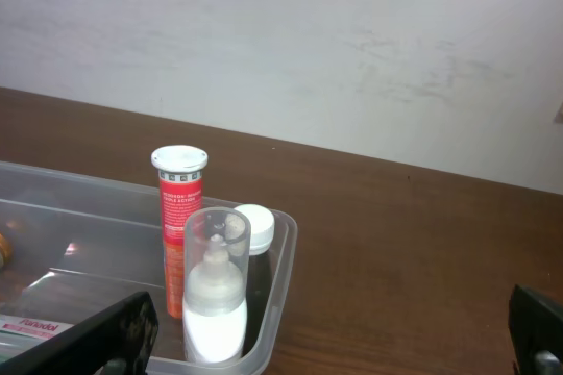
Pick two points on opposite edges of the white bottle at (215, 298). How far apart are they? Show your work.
Physical span ≈ 2.9 cm
Endpoints: (184, 298), (244, 298)
Span in pixels = 244 - 184 = 60 px
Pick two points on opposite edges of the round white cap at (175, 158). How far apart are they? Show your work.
Physical span ≈ 3.3 cm
Endpoints: (151, 158), (206, 158)
Span in pixels = 206 - 151 = 55 px
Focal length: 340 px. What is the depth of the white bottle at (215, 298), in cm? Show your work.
Depth = focal length × physical span / span in pixels = 340 × 2.9 / 60 = 16.4 cm
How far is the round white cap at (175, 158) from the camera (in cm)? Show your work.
Depth = focal length × physical span / span in pixels = 340 × 3.3 / 55 = 20.4 cm
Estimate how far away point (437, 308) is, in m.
0.330
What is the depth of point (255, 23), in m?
0.544
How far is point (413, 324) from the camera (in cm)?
30.9
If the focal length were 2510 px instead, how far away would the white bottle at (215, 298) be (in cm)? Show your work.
Depth = focal length × physical span / span in pixels = 2510 × 2.9 / 60 = 121.3 cm
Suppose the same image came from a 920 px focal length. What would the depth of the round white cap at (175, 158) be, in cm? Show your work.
Depth = focal length × physical span / span in pixels = 920 × 3.3 / 55 = 55.2 cm
